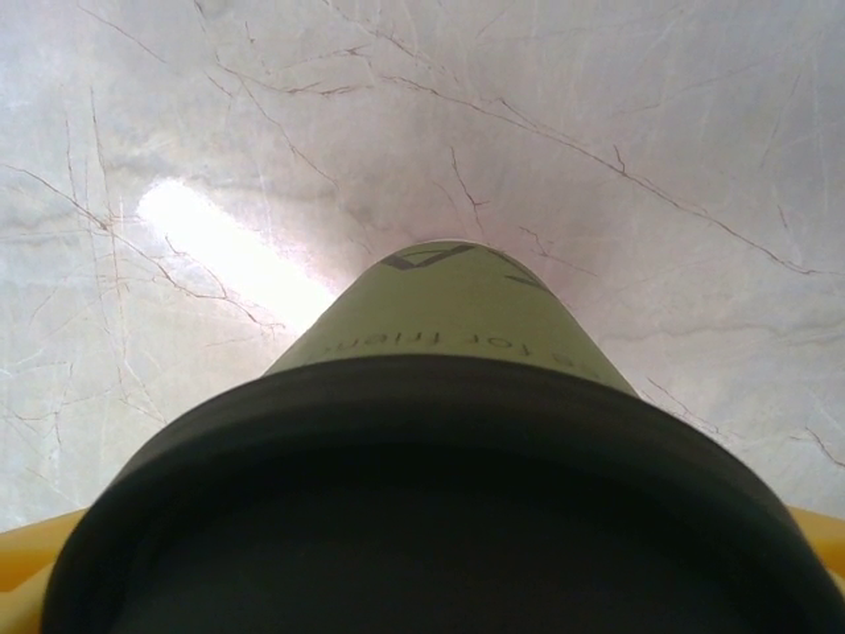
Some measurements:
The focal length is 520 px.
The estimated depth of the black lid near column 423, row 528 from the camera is 5.0 centimeters.
